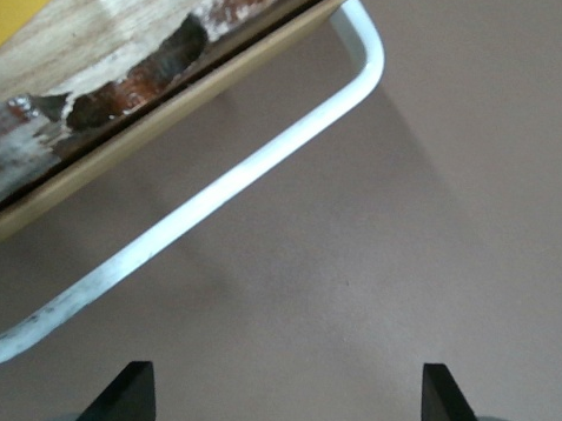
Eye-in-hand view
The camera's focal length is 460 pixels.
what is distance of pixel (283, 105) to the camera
30.2 cm.

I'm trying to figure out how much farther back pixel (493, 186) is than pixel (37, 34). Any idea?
16.6 cm.

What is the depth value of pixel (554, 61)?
34.5 cm.

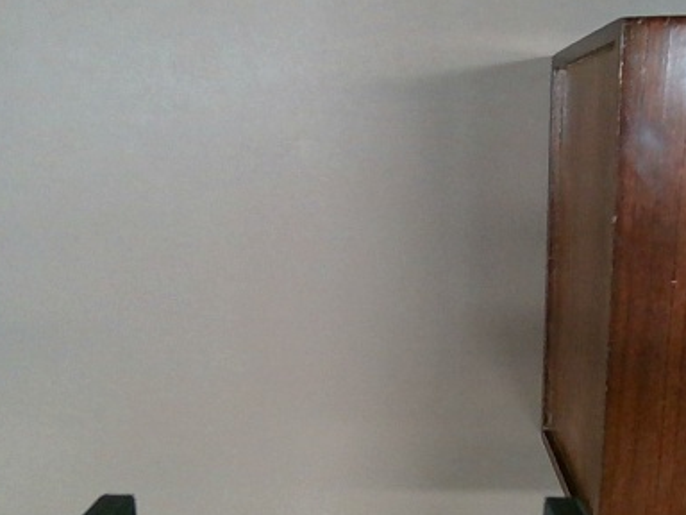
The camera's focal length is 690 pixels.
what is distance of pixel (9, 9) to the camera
62.6 cm.

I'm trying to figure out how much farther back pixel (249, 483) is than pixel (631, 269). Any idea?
28.1 cm.

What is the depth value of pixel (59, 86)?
63.3 cm.

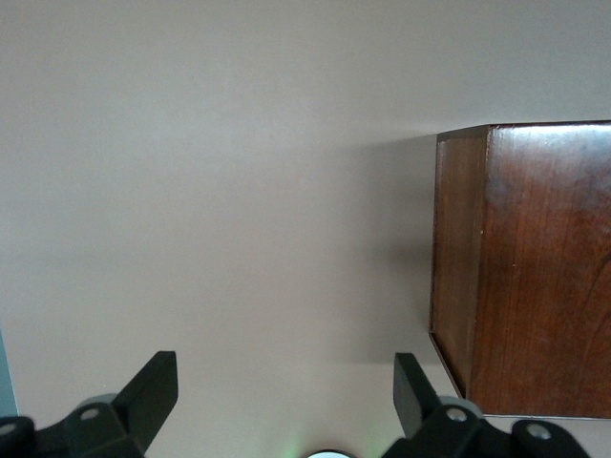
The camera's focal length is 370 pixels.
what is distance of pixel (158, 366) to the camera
13.9 cm.

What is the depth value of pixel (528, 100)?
55.8 cm.

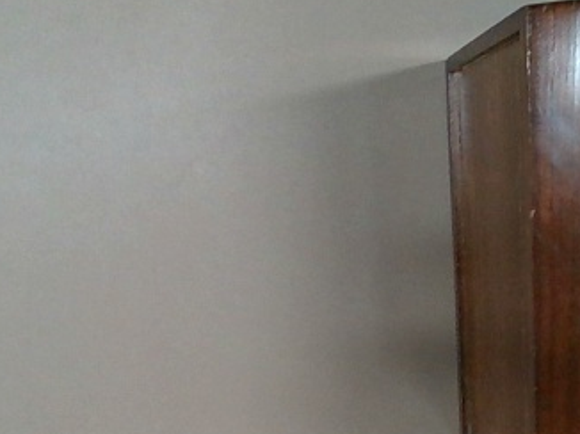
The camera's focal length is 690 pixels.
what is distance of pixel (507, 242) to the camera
45.2 cm.

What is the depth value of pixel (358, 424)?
62.6 cm.

